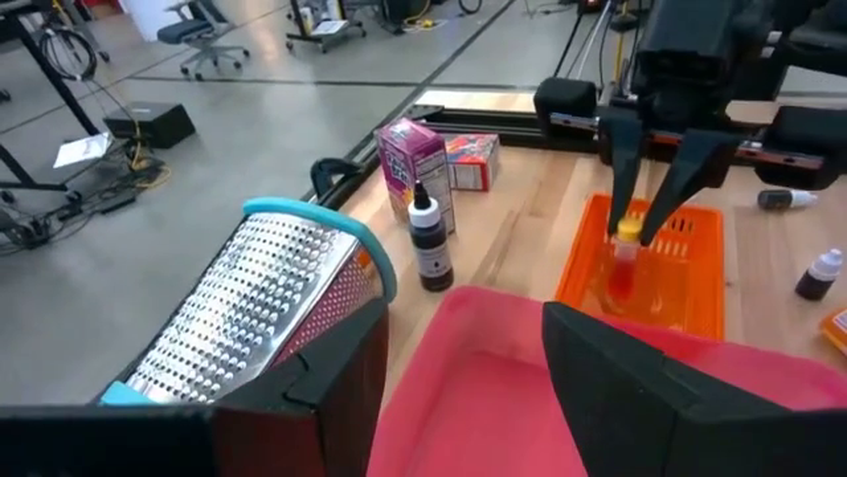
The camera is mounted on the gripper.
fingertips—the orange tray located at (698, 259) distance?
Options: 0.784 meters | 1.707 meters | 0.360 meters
0.360 meters
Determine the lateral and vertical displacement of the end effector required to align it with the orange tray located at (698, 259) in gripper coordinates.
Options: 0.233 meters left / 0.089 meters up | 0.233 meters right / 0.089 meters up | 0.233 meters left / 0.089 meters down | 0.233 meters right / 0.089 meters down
0.233 meters right / 0.089 meters down
